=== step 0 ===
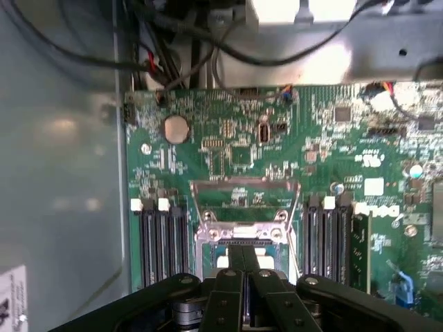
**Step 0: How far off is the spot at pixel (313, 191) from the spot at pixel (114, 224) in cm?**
14.8

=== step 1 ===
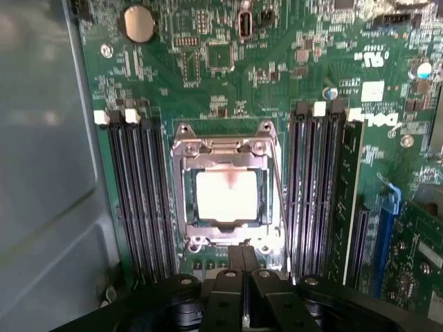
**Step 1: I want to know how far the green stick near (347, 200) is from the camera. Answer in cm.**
17.0

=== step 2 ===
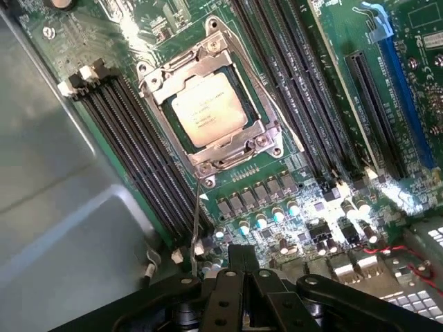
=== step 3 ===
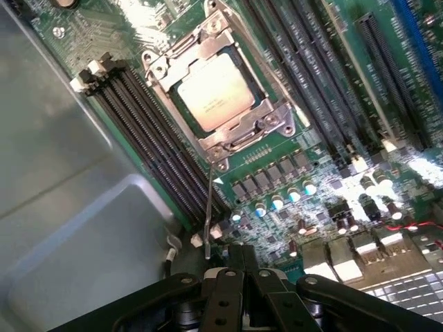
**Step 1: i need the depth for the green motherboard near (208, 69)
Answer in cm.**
17.4

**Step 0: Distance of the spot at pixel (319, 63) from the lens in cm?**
20.8

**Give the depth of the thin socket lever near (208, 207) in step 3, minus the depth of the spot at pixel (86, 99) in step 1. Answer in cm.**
3.5

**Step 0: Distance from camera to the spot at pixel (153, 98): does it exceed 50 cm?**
nope

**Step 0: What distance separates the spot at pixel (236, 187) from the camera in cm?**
20.6

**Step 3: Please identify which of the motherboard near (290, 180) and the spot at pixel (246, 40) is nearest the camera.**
spot at pixel (246, 40)

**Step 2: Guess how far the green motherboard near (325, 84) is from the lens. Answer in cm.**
17.2

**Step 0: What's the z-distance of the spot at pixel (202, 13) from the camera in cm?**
20.4

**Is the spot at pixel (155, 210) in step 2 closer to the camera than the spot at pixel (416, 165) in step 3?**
nope

